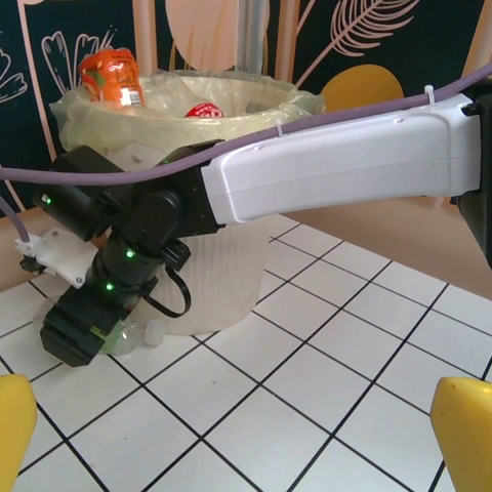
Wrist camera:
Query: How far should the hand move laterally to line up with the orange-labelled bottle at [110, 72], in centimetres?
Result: 12.8 to the left
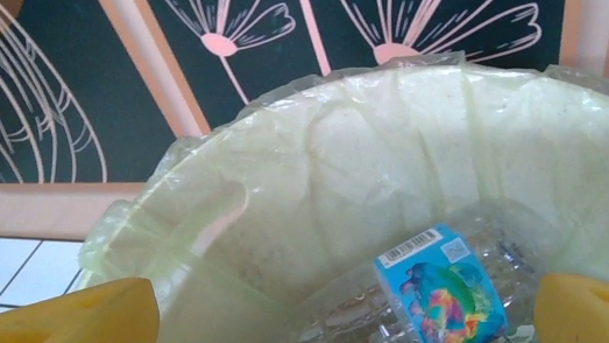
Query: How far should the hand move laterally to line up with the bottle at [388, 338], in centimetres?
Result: 2.6 to the right
